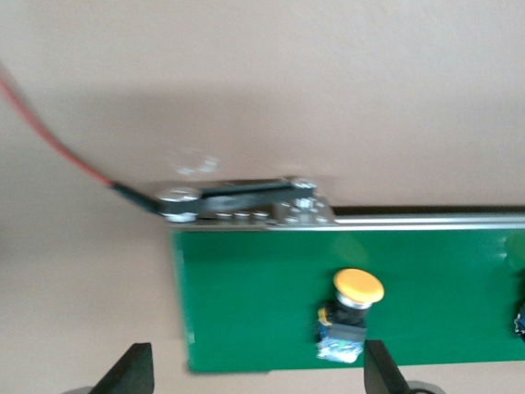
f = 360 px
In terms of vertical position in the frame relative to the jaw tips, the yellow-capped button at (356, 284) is further up.
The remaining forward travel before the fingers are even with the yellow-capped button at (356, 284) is 131 mm.
